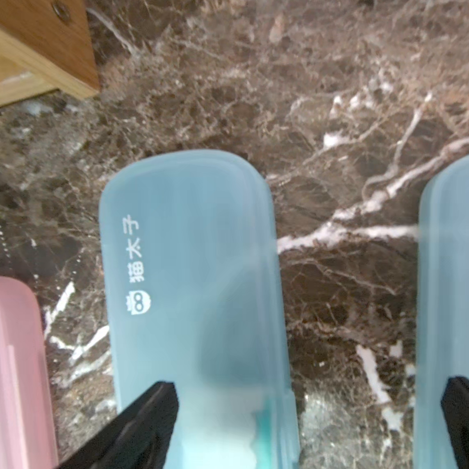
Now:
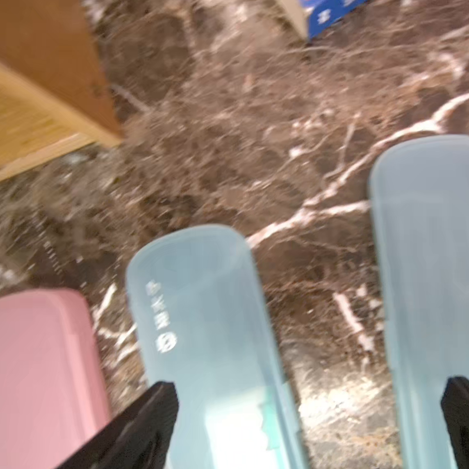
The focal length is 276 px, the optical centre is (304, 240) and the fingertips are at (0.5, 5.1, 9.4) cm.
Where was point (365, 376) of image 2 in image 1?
[384, 462]
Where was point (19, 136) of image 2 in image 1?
out of view
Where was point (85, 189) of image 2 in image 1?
[47, 151]
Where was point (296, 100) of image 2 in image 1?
[343, 63]
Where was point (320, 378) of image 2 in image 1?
[324, 452]
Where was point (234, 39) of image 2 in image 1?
out of view
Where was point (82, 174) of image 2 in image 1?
[44, 131]
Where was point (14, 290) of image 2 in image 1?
out of view
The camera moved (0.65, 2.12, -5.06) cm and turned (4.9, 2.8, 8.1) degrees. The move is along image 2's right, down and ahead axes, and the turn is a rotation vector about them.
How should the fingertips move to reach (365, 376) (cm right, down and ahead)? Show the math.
Match in image 1: (384, 462)
Lens distortion: small
Corrected for the turn = (384, 462) rotated by (-4.9, -2.8, -8.1) degrees = (409, 486)
Shift in y = 486 - 376 = 110 px
Pixels from centre = 486 - 240 = 246 px
Depth = (focal length · move down - pixels from centre · move ahead) / shift = (276 · 2.12 - 246 · (-5.06)) / 110 = (585.12 - (-1244.76)) / 110 = 1829.88 / 110 = 16.6 cm
Right of the camera ≈ 3.7 cm
Down from the camera ≈ 7.6 cm
From the fingertips = (right, down, depth) - fingertips = (3.7, 7.6, 16.6) - (0.5, 5.1, 9.4) = (3.2, 2.5, 7.2) cm
Is that point where the fingertips would close? no
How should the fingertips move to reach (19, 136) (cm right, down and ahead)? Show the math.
Match in image 1: out of view, so can't triangulate
Depth by eye ≈ 16.8 cm
Right of the camera ≈ -17.4 cm
Down from the camera ≈ -5.9 cm
From the fingertips = (right, down, depth) - fingertips = (-17.4, -5.9, 16.8) - (0.5, 5.1, 9.4) = (-17.9, -11.0, 7.4) cm
Is that point where the fingertips would close? no
